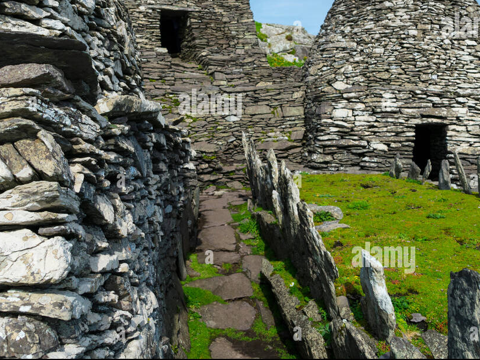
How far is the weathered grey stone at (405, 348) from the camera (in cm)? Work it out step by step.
Opposite edges: (390, 355), (425, 356)
True size ≈ 33.1 cm
Size in the image = √((425 − 390)² + (356 − 355)²) = 35 px
Focal length ≈ 330 px
Distance = focal length × true size ÷ size in the image = 330 × 33.1 ÷ 35 = 312.1 cm
